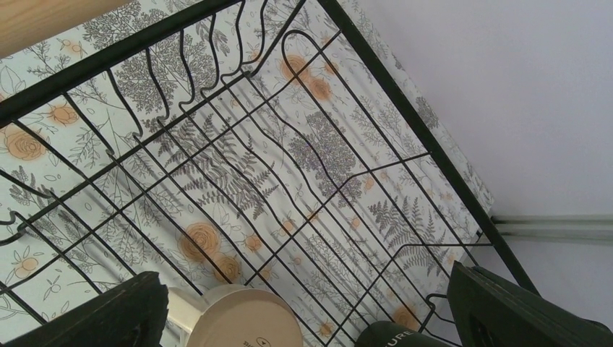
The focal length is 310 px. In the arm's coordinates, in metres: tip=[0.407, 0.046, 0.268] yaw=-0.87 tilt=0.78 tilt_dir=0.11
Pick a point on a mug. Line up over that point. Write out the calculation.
Mug: at (239, 316)
Going straight down, the gripper lands at: (199, 249)
Gap right in the image: about 0.018 m
Gap up in the image: about -0.045 m
Image right, in the arm's axes = (cos(yaw), sin(yaw)) = (cos(-0.87), sin(-0.87)) = (0.645, -0.764)
Image up, in the arm's axes = (-sin(yaw), cos(yaw)) = (0.764, 0.645)
Move = gap right * image right + gap up * image up = 0.018 * (0.645, -0.764) + (-0.045) * (0.764, 0.645) = (-0.023, -0.043) m
New position = tip + move = (0.407, 0.046) + (-0.023, -0.043) = (0.384, 0.003) m
Distance to move = sqrt((-0.023)^2 + (-0.043)^2) = 0.049 m
Lined up before moving (within 0.02 m)? 0.049 >= 0.02, so no
